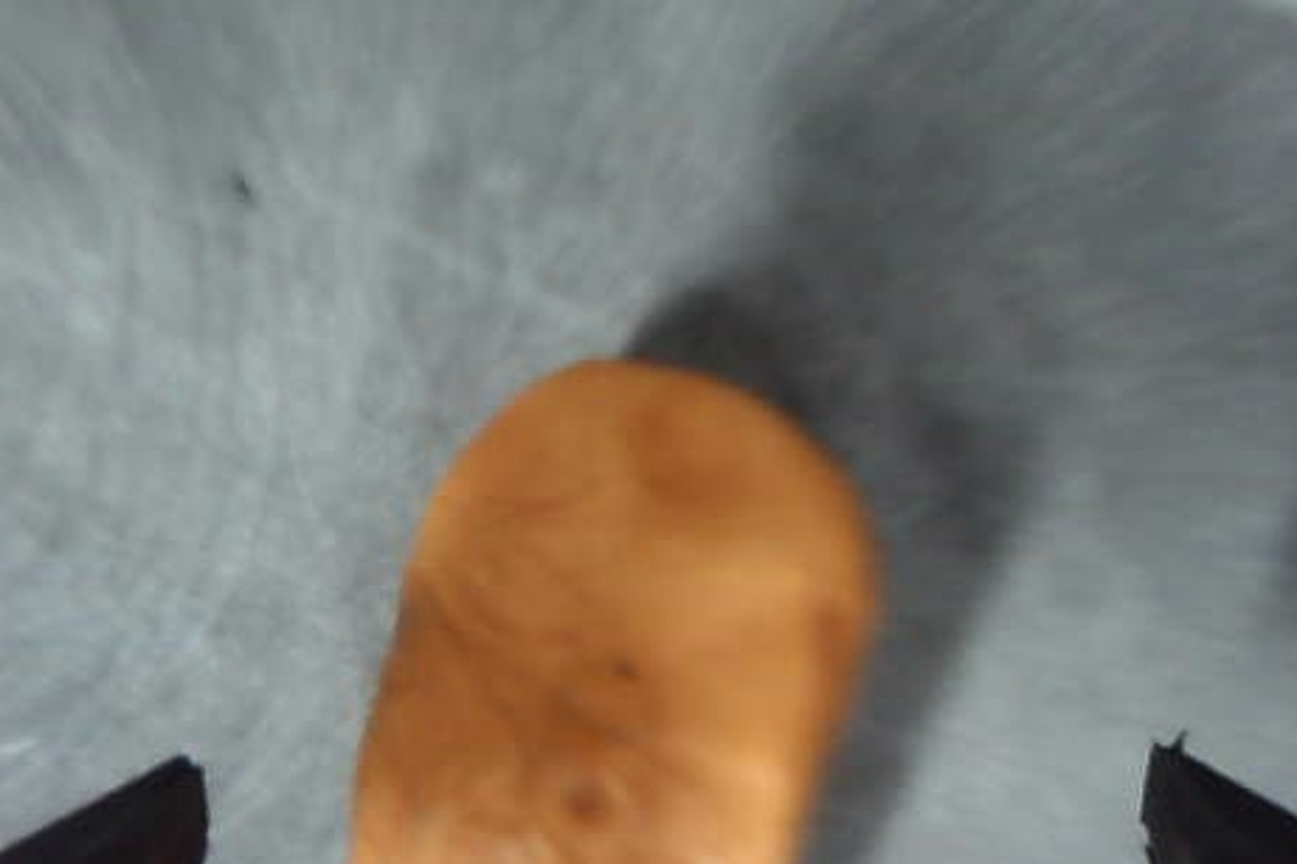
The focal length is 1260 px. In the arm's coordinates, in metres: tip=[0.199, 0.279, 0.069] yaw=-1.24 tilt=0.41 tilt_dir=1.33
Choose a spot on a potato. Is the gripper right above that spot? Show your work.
Potato: pixel (600, 744)
Where the gripper would land: (682, 795)
Gap right in the picture ≈ -0.009 m
Gap up in the picture ≈ 0.004 m
Picture right, in the arm's axes = (cos(yaw), sin(yaw)) = (cos(-1.24), sin(-1.24)) = (0.325, -0.946)
Picture up, in the arm's axes = (-sin(yaw), cos(yaw)) = (0.946, 0.325)
Move = gap right · picture right + gap up · picture up = -0.009 · (0.325, -0.946) + 0.004 · (0.946, 0.325) = (0.001, 0.010) m
New position = tip + move = (0.199, 0.279) + (0.001, 0.010) = (0.200, 0.289) m
Distance to move = √(0.001² + 0.010²) = 0.010 m
Lined up (within 0.02 m)? 0.010 < 0.02, so yes
